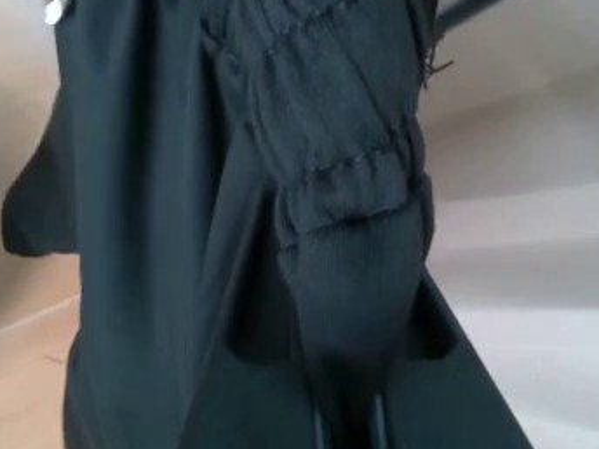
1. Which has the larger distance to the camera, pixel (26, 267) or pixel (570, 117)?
Pixel (26, 267)
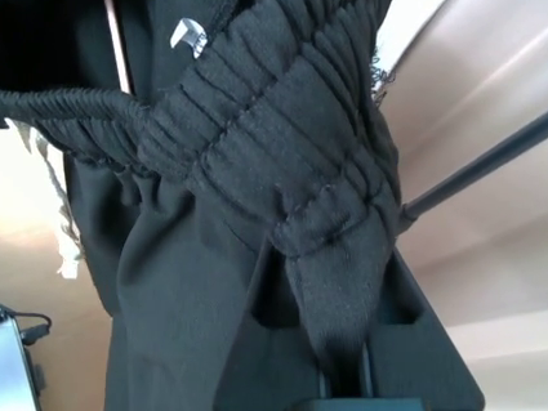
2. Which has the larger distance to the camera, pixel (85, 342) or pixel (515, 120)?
Pixel (85, 342)
